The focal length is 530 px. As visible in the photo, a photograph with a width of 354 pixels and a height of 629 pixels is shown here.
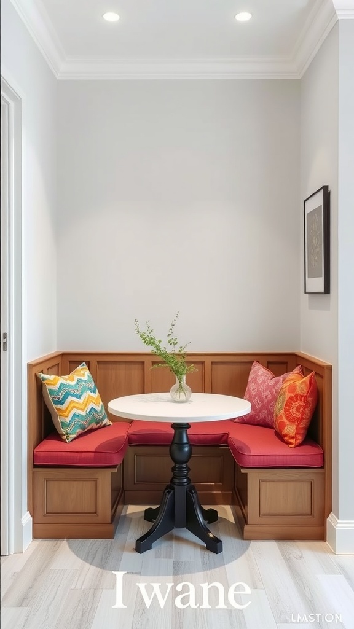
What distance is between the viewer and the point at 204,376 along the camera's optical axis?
3.68 meters

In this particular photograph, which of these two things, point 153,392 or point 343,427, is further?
point 153,392

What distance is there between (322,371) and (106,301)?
61.6 inches

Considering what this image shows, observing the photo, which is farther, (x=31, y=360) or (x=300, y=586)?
(x=31, y=360)

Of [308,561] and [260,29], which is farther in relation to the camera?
[260,29]

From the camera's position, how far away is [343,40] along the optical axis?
2.80 metres

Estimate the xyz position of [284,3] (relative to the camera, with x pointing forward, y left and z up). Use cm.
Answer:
(295, -60, 173)

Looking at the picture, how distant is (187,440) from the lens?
9.52ft

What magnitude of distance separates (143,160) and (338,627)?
116 inches

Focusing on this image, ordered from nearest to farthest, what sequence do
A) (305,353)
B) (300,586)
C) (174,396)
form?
1. (300,586)
2. (174,396)
3. (305,353)

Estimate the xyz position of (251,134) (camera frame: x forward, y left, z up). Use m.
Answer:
(3.70, -0.52, 1.26)

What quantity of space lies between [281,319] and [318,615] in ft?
6.39

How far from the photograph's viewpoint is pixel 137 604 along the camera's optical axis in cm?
229

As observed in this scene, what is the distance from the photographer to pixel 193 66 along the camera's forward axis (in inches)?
143

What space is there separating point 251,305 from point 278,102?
1.43 m

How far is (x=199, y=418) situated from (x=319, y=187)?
1.61 metres

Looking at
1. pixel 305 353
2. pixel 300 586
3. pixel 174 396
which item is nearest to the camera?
pixel 300 586

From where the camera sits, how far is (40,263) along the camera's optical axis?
130 inches

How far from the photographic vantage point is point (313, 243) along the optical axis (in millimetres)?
3252

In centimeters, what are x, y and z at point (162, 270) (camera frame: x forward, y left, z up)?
(371, 10, 31)

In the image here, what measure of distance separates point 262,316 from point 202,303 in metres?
0.43

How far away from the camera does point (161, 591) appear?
239 centimetres

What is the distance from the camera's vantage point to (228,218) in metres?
3.71
